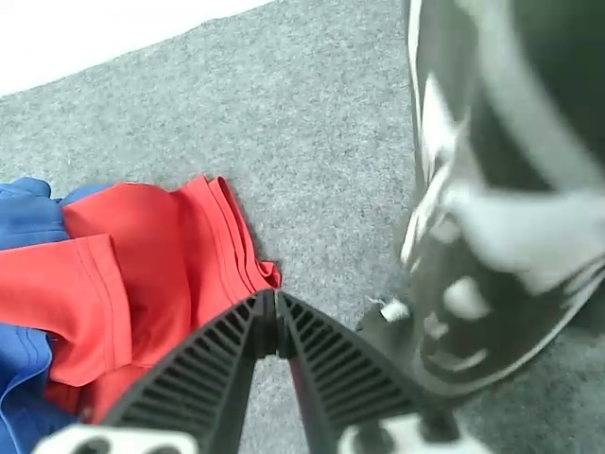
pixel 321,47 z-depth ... 0.422 m
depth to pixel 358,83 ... 0.391 m
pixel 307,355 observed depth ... 0.102 m
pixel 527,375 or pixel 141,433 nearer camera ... pixel 141,433
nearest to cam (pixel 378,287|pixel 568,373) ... pixel 568,373
